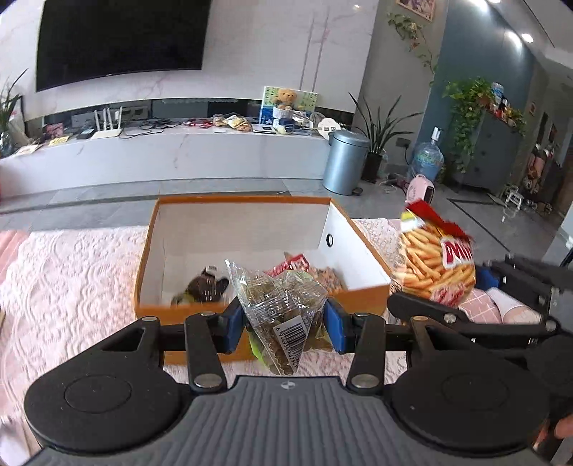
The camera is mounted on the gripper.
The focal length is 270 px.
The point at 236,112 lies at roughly 66.4 inches from the camera.
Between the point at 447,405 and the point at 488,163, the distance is 127.3 inches.
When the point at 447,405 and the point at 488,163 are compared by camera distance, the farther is the point at 488,163.
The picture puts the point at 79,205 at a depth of 46.6 inches.
